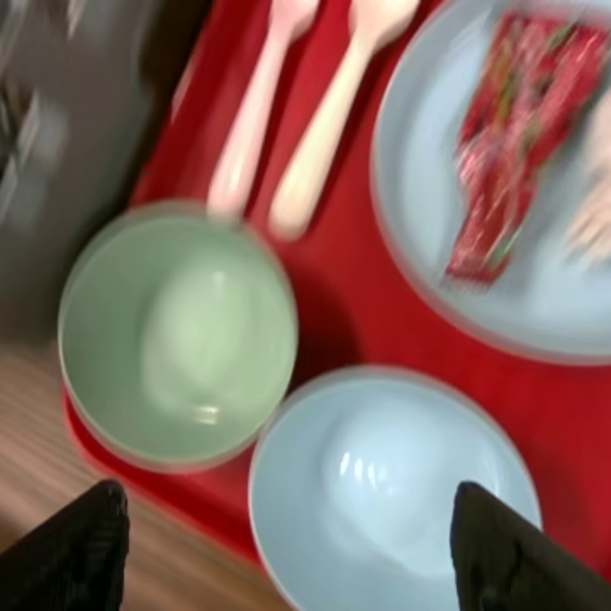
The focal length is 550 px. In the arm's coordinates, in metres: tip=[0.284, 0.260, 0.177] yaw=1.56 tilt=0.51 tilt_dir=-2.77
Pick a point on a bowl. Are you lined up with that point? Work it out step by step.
Bowl: at (179, 314)
Going straight down, the gripper lands at: (362, 396)
Gap right in the picture ≈ -0.101 m
Gap up in the picture ≈ 0.037 m
Picture right, in the arm's axes = (cos(yaw), sin(yaw)) = (cos(1.56), sin(1.56)) = (0.011, 1.000)
Picture up, in the arm's axes = (-sin(yaw), cos(yaw)) = (-1.000, 0.011)
Move = gap right · picture right + gap up · picture up = -0.101 · (0.011, 1.000) + 0.037 · (-1.000, 0.011) = (-0.038, -0.101) m
Target = tip + move = (0.284, 0.260) + (-0.038, -0.101) = (0.246, 0.159) m
Distance to move = √((-0.038)² + (-0.101)²) = 0.108 m
Lined up (within 0.02 m)? 0.108 ≥ 0.02, so no
